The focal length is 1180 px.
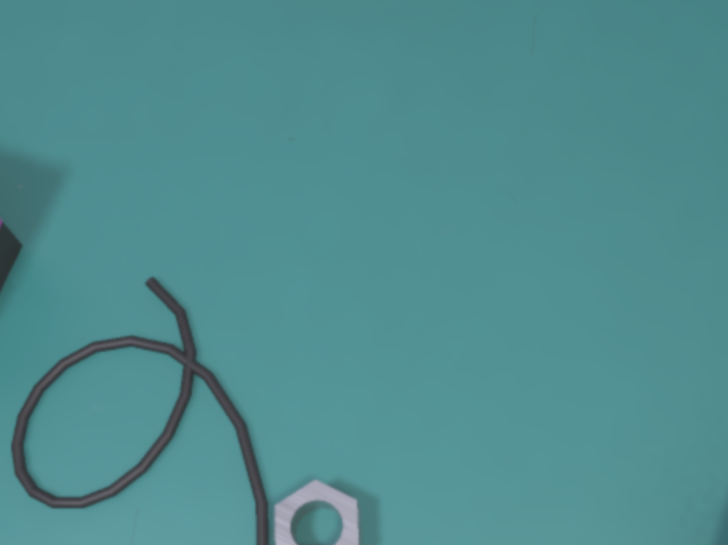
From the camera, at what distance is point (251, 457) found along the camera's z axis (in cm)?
48.2

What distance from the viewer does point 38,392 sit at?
501 mm

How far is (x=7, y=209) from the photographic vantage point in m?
0.541

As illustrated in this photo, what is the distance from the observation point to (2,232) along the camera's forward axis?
1.680ft

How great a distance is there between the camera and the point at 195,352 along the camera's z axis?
1.650 feet

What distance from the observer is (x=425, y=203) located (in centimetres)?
52.5

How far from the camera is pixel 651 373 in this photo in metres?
0.486

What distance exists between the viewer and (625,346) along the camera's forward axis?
1.612 feet
